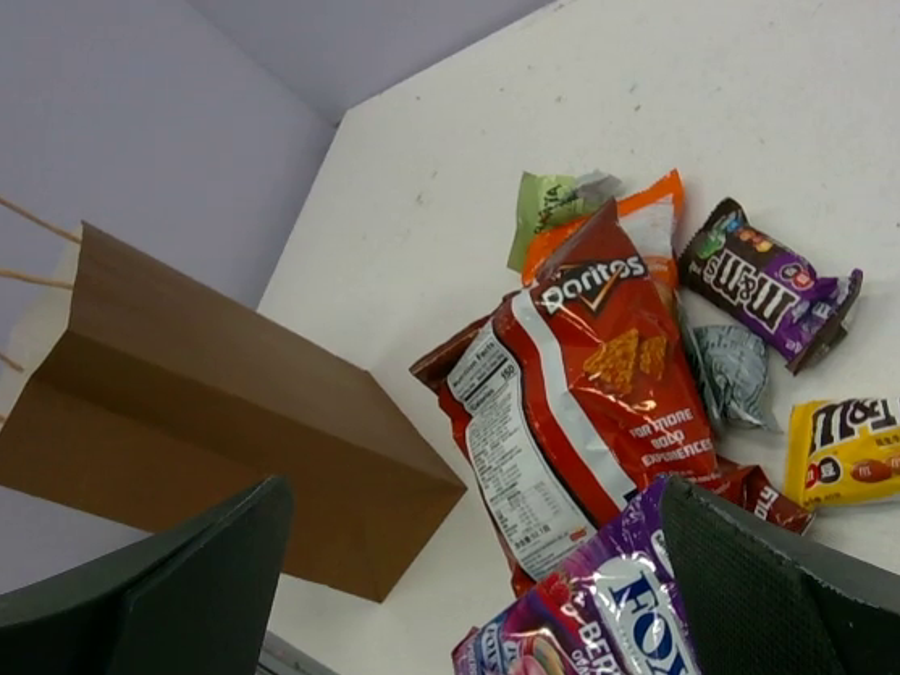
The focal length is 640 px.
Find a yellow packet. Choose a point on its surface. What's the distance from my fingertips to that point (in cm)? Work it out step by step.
Where the fingertips would meet: at (472, 474), depth: about 14.9 cm
Yellow packet: at (858, 451), depth: about 27.4 cm
Forward = object depth - fingertip depth = 27.4 - 14.9 = 12.5 cm
Right of the fingertips: about 16.7 cm
Down from the fingertips: about 0.5 cm
Straight-line distance = sqrt(forward^2 + right^2 + down^2) = sqrt(12.5^2 + 16.7^2 + 0.5^2) = 20.9 cm
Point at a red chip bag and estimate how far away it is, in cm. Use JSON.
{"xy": [567, 391], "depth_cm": 33.5}
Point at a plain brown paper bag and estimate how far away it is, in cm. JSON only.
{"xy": [159, 396], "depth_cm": 33.8}
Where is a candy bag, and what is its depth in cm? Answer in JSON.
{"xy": [740, 267], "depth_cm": 35.8}
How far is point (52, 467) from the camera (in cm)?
32.6
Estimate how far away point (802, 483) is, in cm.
29.8
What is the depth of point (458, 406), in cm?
41.3
